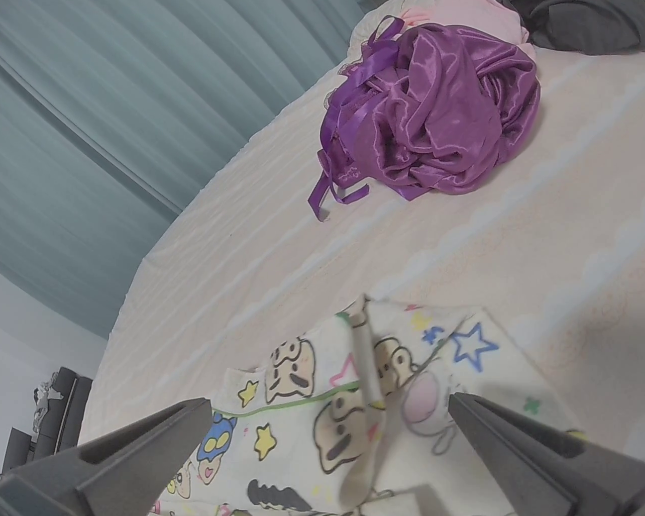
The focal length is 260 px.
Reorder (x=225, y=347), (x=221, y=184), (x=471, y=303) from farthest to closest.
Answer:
(x=221, y=184)
(x=225, y=347)
(x=471, y=303)

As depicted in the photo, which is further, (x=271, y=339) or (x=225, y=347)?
(x=225, y=347)

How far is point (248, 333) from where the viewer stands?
251 millimetres

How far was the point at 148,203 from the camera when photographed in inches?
54.38

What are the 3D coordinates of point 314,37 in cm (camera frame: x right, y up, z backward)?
(-4.1, 110.6, -108.4)

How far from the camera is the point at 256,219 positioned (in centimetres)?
42.0

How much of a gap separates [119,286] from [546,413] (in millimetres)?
2242

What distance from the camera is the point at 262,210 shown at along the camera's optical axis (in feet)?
1.389

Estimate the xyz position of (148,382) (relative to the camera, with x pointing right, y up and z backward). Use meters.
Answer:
(-0.292, -0.204, -0.357)

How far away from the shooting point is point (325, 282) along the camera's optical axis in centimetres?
22.2

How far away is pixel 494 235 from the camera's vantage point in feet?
0.487

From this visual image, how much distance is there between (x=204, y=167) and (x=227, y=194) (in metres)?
0.852

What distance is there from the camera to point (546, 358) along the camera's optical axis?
94 mm

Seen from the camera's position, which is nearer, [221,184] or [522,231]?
[522,231]

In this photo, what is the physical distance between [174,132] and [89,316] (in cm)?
173.8

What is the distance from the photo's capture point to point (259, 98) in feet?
3.989

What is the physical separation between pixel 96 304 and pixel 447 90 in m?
2.480

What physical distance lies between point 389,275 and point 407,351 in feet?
0.198

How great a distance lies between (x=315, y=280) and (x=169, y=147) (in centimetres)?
145.2

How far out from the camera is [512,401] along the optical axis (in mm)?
93

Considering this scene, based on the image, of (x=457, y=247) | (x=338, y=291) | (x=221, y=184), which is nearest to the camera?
(x=457, y=247)

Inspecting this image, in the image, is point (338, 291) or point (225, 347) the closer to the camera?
point (338, 291)

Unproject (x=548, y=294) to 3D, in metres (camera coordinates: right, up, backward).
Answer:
(0.118, -0.017, -0.108)
